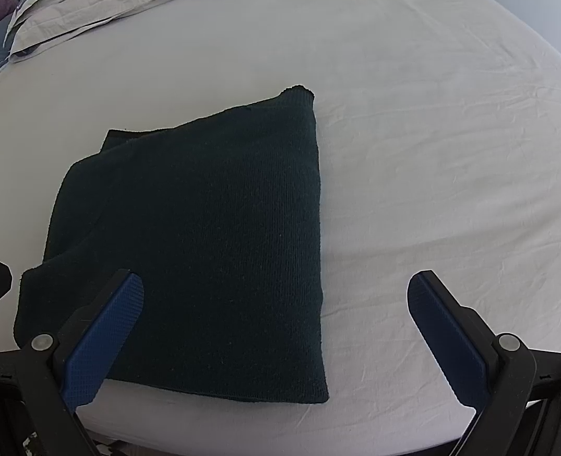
Range to the surface at [206, 421]?
A. 23.1 cm B. 11.9 cm C. 3.2 cm D. 6.2 cm
A.
Quick one: depth of the surface at [402, 393]?
A. 22.8 cm B. 42.6 cm C. 12.2 cm D. 79.5 cm
A.
How far does the camera sit from the surface at [513, 311]?
A. 7.9 cm B. 24.6 cm C. 13.9 cm
B.
From this vantage point, how far off is the surface at [156, 18]?
A. 11.1 cm B. 20.1 cm C. 65.2 cm D. 36.2 cm
C.
What distance is the surface at [73, 327] from the camera at?
A. 4.0 cm B. 8.2 cm
B.
I need the actual distance from the surface at [230, 339] to the surface at [236, 414], not the on-screen one.
A. 12.4 cm B. 6.9 cm
B.
The surface at [230, 339] — depth?
A. 23.6 cm B. 11.4 cm C. 2.7 cm D. 5.5 cm
A.
How far is the surface at [236, 414] from where the picture was taken?
A. 16.6 cm B. 23.3 cm C. 11.8 cm
B.
